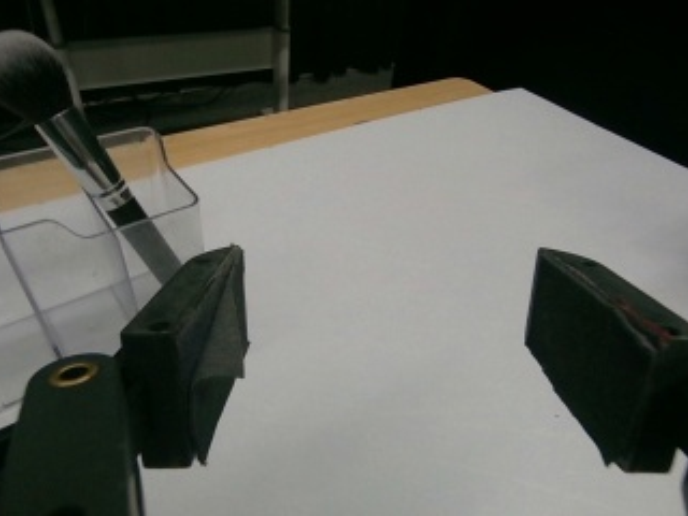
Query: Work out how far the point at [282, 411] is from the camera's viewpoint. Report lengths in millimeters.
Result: about 248 mm
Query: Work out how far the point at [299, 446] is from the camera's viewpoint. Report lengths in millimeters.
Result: about 235 mm
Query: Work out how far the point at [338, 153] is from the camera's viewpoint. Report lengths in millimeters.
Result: about 459 mm
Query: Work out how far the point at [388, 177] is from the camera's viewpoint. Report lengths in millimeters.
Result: about 437 mm
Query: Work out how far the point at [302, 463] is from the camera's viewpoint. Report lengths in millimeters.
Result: about 228 mm
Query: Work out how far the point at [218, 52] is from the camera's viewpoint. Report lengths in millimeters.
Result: about 1662 mm
